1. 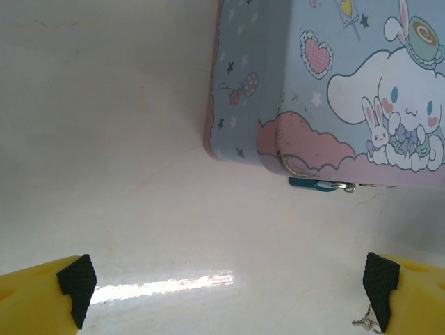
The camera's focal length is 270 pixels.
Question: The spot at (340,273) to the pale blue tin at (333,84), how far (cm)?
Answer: About 19.0 centimeters, straight-line.

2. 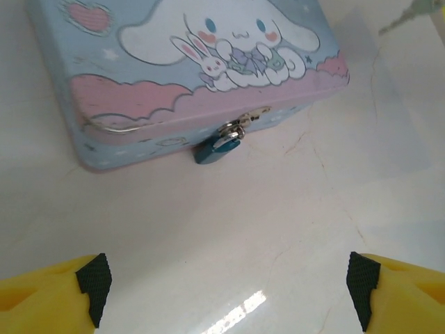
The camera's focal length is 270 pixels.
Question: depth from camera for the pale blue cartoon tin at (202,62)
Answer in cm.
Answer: The pale blue cartoon tin at (202,62) sits about 12.8 centimeters away.

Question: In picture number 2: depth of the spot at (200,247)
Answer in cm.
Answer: The spot at (200,247) sits about 18.1 centimeters away.

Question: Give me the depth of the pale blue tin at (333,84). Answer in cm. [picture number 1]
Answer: 11.7 centimeters.

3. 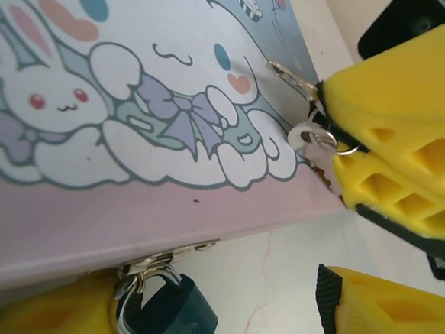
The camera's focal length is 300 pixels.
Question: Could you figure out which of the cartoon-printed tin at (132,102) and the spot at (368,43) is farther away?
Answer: The spot at (368,43), I'd say.

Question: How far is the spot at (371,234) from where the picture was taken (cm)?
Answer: Maybe 30.6 centimeters.

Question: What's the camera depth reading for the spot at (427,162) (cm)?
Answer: Estimated at 7.6 centimeters.

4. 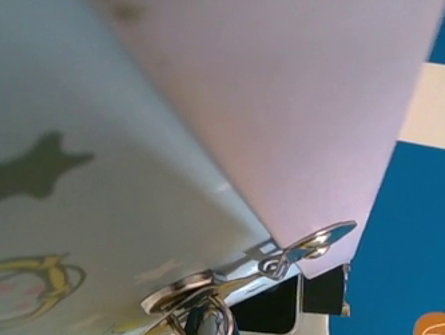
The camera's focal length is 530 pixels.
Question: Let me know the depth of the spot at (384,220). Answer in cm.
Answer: I'd estimate 66.6 centimeters.

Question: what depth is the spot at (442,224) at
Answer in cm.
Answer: I'd estimate 65.3 centimeters.

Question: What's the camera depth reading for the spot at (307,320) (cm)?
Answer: Somewhere near 21.0 centimeters.

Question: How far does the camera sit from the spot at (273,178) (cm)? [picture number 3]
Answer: 7.7 centimeters, roughly.

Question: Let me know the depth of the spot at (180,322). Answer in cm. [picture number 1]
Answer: Estimated at 17.3 centimeters.

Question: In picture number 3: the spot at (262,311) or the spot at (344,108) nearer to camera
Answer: The spot at (344,108) is in front.

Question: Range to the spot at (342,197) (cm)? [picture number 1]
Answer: It's roughly 23.6 centimeters from the lens.

